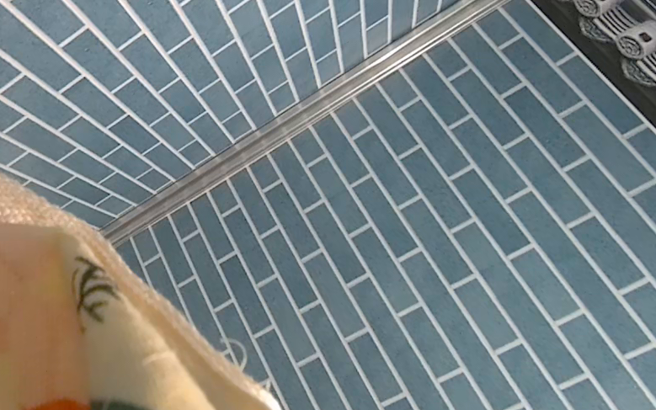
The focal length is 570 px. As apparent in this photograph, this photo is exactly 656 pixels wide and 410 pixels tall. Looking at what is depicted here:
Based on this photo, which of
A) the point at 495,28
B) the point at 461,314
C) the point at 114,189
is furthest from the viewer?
the point at 495,28

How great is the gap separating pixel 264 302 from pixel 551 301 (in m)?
0.37

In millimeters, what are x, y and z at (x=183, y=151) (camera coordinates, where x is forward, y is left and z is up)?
(853, 219, 72)

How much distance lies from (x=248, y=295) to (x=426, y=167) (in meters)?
0.32

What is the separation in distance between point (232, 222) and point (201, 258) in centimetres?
7.4

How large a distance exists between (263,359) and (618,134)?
0.56 metres

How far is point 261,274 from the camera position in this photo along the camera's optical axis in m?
0.92

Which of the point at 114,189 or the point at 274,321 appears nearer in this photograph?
the point at 114,189

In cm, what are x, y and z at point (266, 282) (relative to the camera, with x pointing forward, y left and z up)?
(91.6, 10.0, -11.4)

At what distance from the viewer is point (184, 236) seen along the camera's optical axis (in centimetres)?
93.4

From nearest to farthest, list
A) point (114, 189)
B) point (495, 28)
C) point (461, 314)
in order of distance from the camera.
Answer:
1. point (114, 189)
2. point (461, 314)
3. point (495, 28)

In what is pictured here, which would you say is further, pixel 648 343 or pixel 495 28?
pixel 495 28

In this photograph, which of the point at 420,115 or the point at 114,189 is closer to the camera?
the point at 114,189

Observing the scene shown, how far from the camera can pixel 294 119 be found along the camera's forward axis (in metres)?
0.94

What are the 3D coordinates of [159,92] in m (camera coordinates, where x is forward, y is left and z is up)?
(0.678, 0.205, 0.128)

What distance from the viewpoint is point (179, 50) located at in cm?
63.2

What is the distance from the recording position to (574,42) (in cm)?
95.6

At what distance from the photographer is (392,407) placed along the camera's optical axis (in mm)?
877

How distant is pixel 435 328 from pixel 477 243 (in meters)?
0.12

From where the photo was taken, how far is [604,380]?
0.87m

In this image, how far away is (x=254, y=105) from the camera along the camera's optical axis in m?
0.86

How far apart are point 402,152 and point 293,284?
24.8 centimetres

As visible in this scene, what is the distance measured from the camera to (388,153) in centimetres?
94.3
